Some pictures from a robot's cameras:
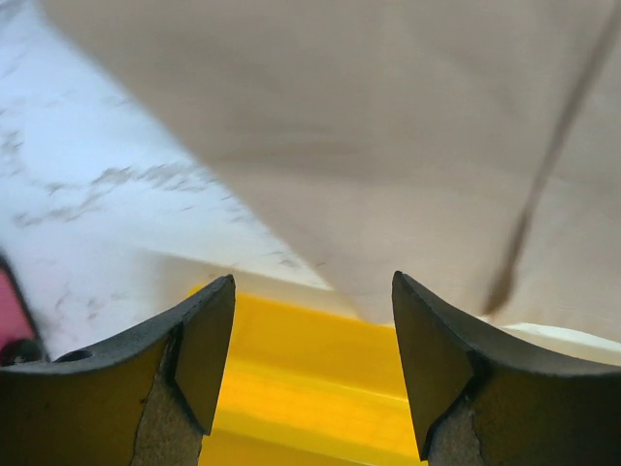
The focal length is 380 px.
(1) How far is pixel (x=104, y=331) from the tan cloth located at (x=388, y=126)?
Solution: Roughly 304 millimeters.
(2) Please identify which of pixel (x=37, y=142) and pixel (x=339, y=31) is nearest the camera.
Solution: Looks like pixel (x=339, y=31).
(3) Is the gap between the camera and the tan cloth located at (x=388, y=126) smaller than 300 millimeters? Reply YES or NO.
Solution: YES
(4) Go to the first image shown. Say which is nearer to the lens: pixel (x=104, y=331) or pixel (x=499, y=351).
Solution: Pixel (x=499, y=351) is in front.
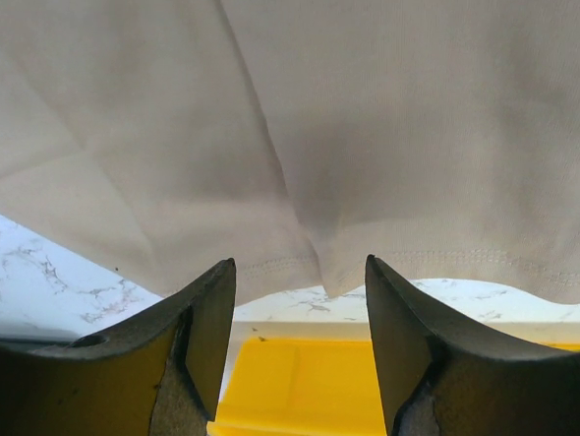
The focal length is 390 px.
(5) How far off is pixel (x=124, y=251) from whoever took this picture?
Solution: Around 232 millimeters.
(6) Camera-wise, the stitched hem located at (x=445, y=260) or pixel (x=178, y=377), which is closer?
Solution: Pixel (x=178, y=377), by the look of it.
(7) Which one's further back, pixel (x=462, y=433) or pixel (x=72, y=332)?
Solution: Pixel (x=72, y=332).
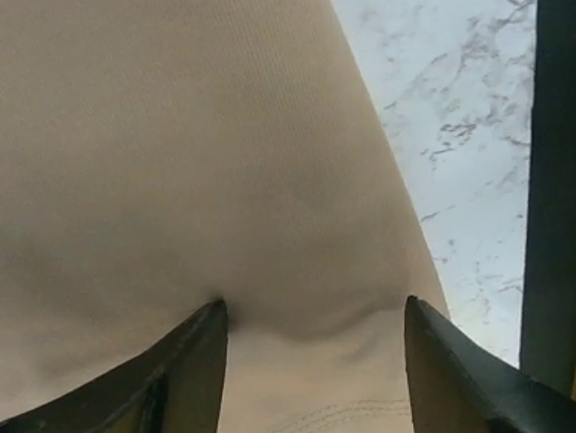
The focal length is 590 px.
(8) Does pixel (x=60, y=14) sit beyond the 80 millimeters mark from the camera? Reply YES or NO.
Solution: YES
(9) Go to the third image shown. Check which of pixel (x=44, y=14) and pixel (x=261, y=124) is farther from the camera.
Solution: That would be pixel (x=261, y=124).
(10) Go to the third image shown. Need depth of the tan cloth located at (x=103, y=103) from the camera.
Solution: 113 millimeters, roughly.
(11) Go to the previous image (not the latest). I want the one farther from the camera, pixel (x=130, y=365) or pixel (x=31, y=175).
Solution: That's pixel (x=31, y=175).
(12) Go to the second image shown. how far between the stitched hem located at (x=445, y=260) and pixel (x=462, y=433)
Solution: Around 123 millimeters, point to point.
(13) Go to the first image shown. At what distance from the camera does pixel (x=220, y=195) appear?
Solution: Looks like 228 millimeters.
